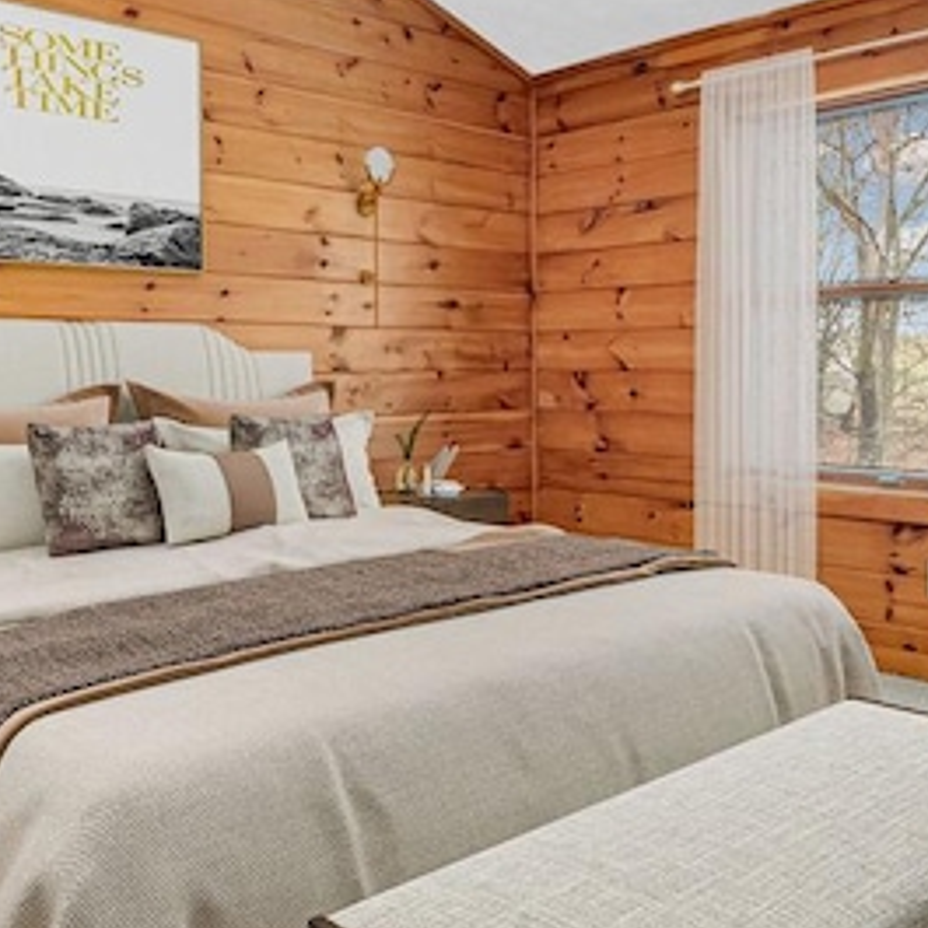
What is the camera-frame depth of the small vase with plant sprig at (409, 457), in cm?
468.6
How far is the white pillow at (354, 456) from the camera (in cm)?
366.2
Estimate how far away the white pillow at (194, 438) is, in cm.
331.6
